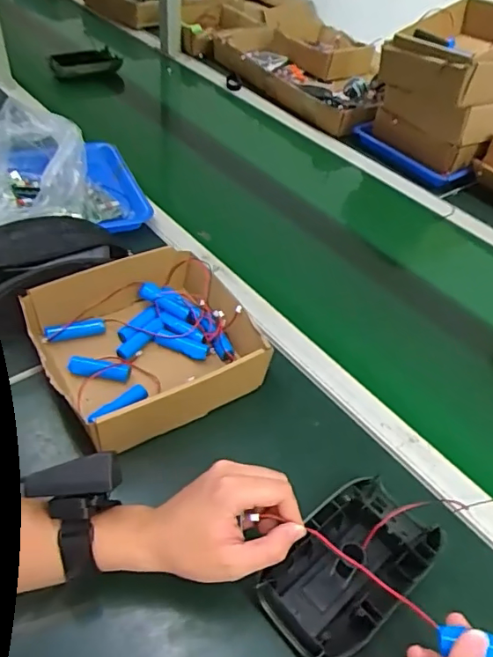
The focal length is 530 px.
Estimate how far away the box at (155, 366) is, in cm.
60.0
